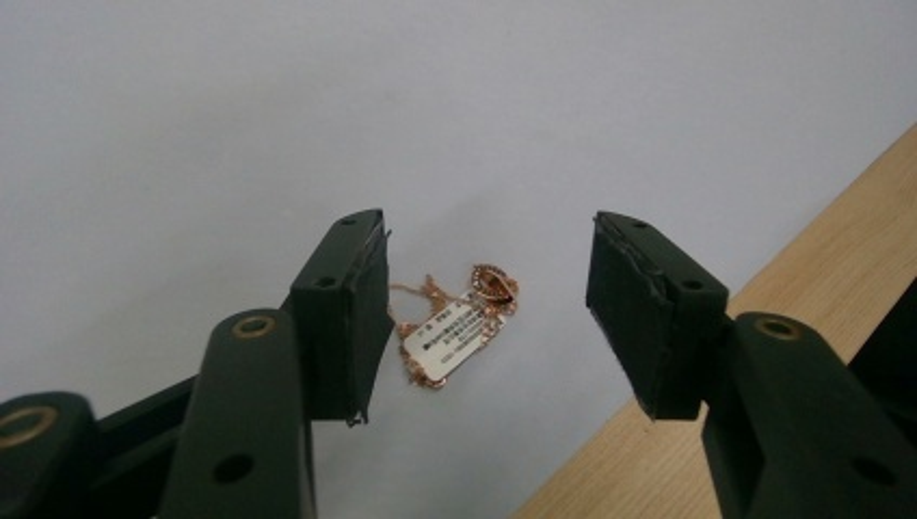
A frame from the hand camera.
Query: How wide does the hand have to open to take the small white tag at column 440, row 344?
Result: approx. 15 millimeters
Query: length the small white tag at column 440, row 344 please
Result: approx. 24 millimeters
